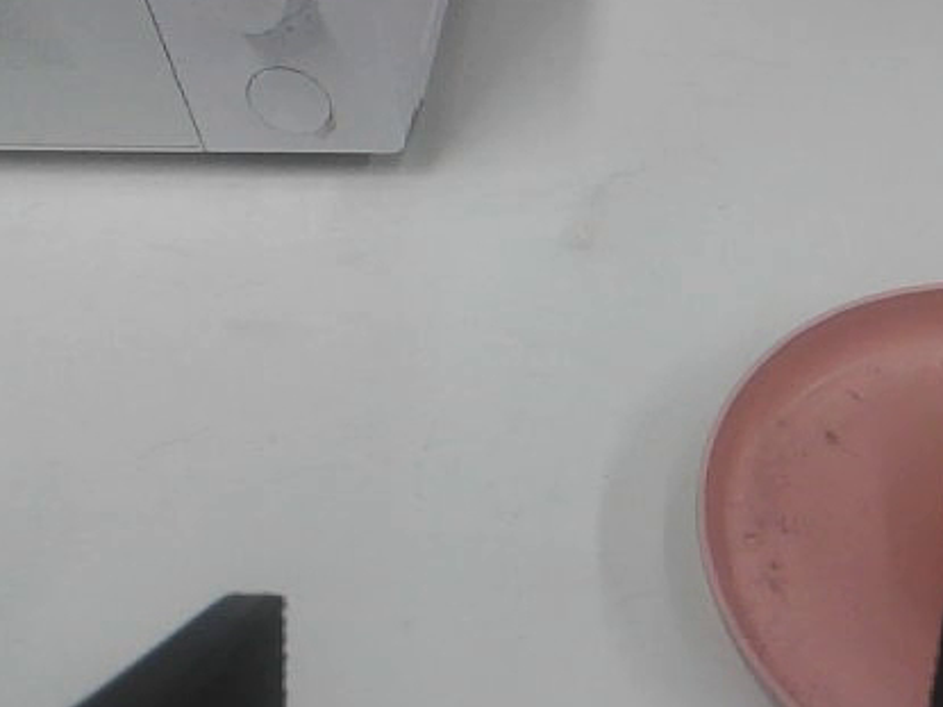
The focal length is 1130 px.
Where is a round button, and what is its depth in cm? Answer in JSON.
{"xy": [287, 101], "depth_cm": 49.7}
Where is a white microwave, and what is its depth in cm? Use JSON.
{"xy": [137, 12], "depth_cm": 46.7}
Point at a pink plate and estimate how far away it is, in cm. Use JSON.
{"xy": [839, 437], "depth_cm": 41.8}
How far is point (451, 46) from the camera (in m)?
0.597
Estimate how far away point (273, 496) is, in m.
0.419
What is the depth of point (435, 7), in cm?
56.4
